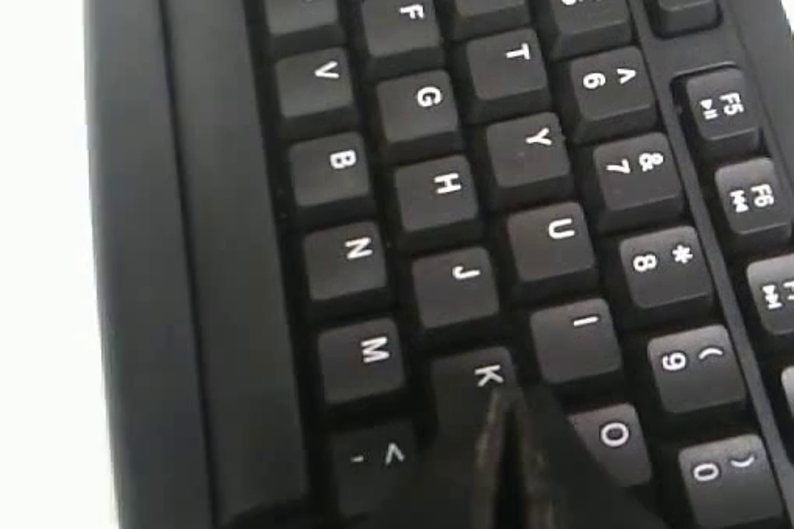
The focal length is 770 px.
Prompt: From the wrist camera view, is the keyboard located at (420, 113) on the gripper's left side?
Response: Yes

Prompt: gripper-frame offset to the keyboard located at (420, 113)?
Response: 16 millimeters to the left, then 50 millimeters up, then 49 millimeters forward

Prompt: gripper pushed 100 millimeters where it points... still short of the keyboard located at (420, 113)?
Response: No

